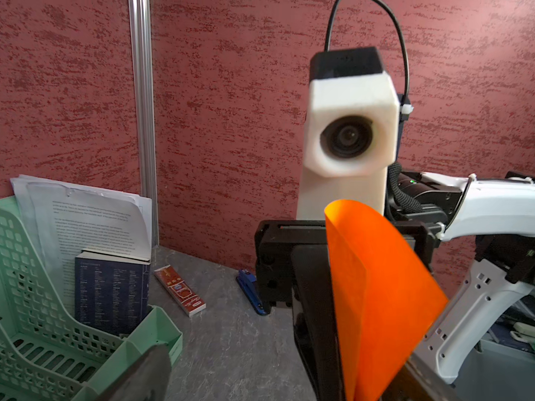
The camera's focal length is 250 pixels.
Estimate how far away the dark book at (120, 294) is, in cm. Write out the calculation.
True size ~ 13.2 cm
Opposite edges: (75, 291), (147, 296)
Size in the image = sqrt((147 - 75)**2 + (296 - 291)**2) = 72 px
Depth = focal length * true size / size in the image = 250 * 13.2 / 72 = 45.8 cm
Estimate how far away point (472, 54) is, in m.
0.53
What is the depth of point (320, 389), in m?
0.09
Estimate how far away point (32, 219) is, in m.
0.47
